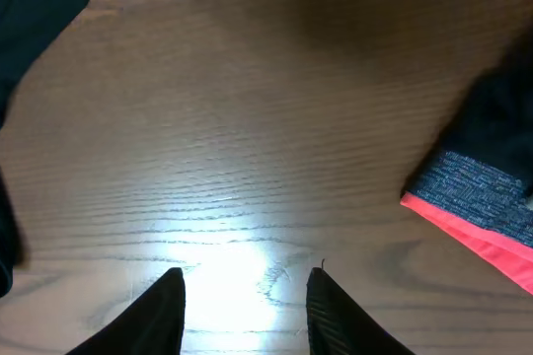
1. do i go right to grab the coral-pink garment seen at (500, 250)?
Yep.
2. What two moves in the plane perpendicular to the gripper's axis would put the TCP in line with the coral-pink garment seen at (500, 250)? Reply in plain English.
The alignment correction needed for the coral-pink garment seen at (500, 250) in the end effector's frame is 17.6 centimeters to the right and 6.8 centimeters down.
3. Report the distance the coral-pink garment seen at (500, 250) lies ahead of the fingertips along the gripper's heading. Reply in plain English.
The axial distance from the jaws to the coral-pink garment seen at (500, 250) is 10.9 centimeters.
